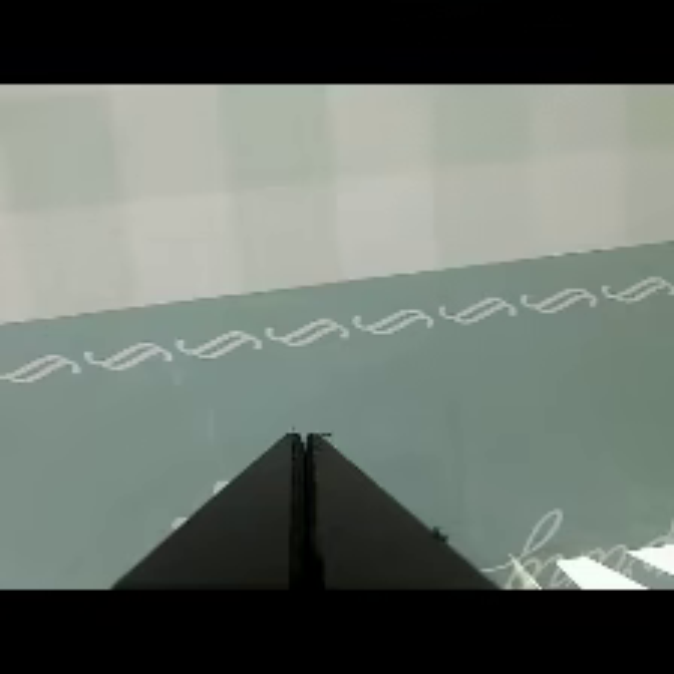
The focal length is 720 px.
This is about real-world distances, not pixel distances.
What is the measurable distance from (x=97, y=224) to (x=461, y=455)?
0.559 ft

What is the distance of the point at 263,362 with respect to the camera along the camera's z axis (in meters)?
0.28

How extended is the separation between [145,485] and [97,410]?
0.116 ft

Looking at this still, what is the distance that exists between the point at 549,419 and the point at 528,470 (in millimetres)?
24

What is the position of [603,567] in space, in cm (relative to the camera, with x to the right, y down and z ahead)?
(12.8, 9.7, 31.9)

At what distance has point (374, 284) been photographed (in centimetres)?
28.1

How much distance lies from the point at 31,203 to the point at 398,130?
137 millimetres

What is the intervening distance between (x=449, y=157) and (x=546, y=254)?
0.06 metres

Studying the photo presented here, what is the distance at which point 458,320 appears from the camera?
11.36 inches

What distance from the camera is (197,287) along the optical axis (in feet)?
0.89

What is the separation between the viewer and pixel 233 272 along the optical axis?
0.896 feet

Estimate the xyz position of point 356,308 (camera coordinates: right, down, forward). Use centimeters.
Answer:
(1.7, -1.6, 28.2)

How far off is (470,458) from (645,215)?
0.398 feet

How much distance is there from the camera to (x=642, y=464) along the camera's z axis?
12.28 inches

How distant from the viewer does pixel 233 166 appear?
0.872 ft

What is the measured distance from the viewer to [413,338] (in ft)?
0.94

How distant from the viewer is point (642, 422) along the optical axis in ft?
1.01

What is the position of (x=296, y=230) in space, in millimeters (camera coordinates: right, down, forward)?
(-7, -45, 273)
